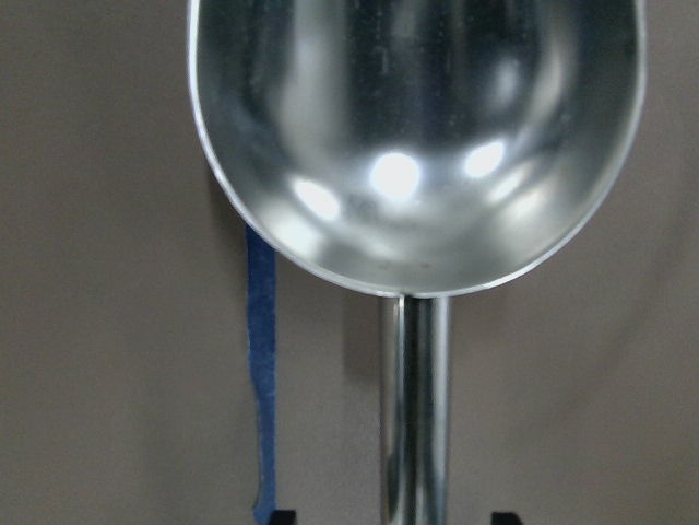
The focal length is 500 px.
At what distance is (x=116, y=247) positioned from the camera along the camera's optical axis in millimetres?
161

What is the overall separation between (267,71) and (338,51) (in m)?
0.02

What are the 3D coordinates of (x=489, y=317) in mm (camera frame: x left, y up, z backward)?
(-49, -20, -177)

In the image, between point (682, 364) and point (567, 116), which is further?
point (682, 364)

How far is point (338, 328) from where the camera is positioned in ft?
0.57

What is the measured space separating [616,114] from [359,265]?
71 mm

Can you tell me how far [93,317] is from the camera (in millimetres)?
170

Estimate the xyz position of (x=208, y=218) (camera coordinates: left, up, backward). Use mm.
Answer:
(45, 13, -160)

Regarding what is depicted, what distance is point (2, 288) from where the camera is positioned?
0.16 metres

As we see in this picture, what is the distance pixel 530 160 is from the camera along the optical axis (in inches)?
5.16

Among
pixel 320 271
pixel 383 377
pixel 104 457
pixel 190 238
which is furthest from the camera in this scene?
pixel 104 457

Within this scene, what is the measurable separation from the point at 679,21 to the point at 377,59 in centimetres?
9.1

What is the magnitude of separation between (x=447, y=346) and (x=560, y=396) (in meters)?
0.08

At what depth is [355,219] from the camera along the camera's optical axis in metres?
0.13

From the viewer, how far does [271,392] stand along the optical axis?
0.18 meters

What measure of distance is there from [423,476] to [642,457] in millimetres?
119

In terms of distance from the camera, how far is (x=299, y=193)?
0.12 meters

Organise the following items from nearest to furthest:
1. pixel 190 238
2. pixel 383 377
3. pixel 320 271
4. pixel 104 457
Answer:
pixel 320 271 < pixel 383 377 < pixel 190 238 < pixel 104 457

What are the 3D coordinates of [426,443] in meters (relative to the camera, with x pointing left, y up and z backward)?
(-0.021, -0.050, -0.139)

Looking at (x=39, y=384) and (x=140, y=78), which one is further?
(x=39, y=384)

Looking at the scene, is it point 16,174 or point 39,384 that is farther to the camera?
point 39,384

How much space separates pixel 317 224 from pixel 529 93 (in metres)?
0.07

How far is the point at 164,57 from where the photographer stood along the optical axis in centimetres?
14.2
